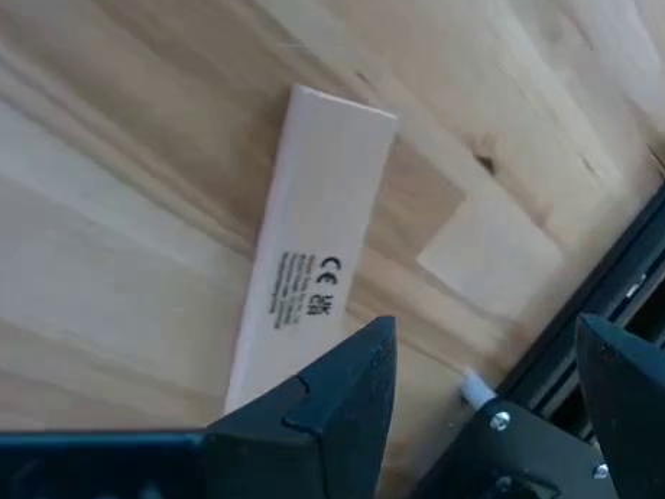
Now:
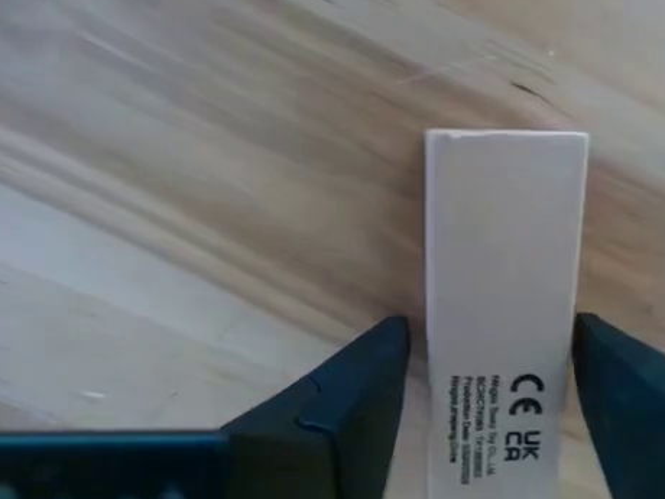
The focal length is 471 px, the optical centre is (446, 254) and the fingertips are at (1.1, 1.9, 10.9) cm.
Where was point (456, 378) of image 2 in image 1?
[286, 253]
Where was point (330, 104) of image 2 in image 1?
[229, 45]
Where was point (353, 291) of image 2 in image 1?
[210, 184]
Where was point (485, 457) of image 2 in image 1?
[293, 311]
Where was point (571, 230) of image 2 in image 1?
[374, 175]
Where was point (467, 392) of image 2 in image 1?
[291, 264]
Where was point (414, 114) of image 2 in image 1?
[286, 70]
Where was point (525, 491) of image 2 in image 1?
[316, 336]
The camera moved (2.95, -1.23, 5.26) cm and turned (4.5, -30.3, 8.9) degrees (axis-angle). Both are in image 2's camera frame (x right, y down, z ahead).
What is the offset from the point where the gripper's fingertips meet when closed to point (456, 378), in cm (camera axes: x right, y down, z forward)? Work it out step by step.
In image 1: (286, 253)
Lens distortion: small
Corrected for the turn = (286, 253) rotated by (-4.5, 30.3, -8.9) degrees = (546, 295)
Parallax in x = 546 - 456 = 90 px
Pixels from centre = 546 - 446 = 100 px
Depth = (focal length · move right - pixels from centre · move ahead) / parallax = (471 · 2.95 - 100 · 5.26) / 90 = (1389.45 - 526) / 90 = 863.45 / 90 = 9.6 cm
Right of the camera = (x - centre x) · depth / focal length = (456 - 446) · 9.6 / 471 = 0.2 cm
Down from the camera = (y - centre y) · depth / focal length = (378 - 254) · 9.6 / 471 = 2.5 cm
From the fingertips = (right, down, depth) - fingertips = (0.2, 2.5, 9.6) - (1.1, 1.9, 10.9) = (-0.9, 0.6, -1.3) cm
If I closed now, would that point be between the fingertips? yes
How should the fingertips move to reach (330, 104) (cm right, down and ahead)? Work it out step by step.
In image 1: (229, 45)
Lens distortion: small
Corrected for the turn = (229, 45) rotated by (-4.5, 30.3, -8.9) degrees = (470, 120)
Parallax in x = 470 - 330 = 140 px
Pixels from centre = 470 - 446 = 24 px
Depth = (focal length · move right - pixels from centre · move ahead) / parallax = (471 · 2.95 - 24 · 5.26) / 140 = (1389.45 - 126.24) / 140 = 1263.21 / 140 = 9.0 cm
Right of the camera = (x - centre x) · depth / focal length = (330 - 446) · 9.0 / 471 = -2.2 cm
Down from the camera = (y - centre y) · depth / focal length = (104 - 254) · 9.0 / 471 = -2.9 cm
From the fingertips = (right, down, depth) - fingertips = (-2.2, -2.9, 9.0) - (1.1, 1.9, 10.9) = (-3.3, -4.8, -1.9) cm
If I closed now, would that point be between the fingertips? no
